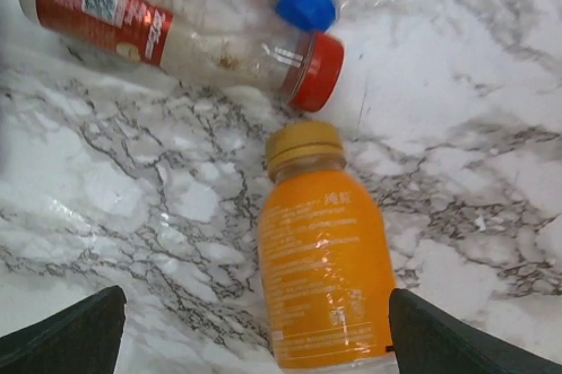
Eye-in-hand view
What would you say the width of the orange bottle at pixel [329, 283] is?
5.9 centimetres.
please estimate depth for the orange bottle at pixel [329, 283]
18.9 centimetres.
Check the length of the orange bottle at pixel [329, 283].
11.5 centimetres.
